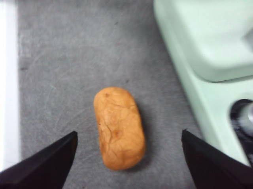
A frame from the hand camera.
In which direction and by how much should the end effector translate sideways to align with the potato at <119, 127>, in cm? Left: 1.1 centimeters.
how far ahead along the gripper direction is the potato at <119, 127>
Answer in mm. 53 millimeters.
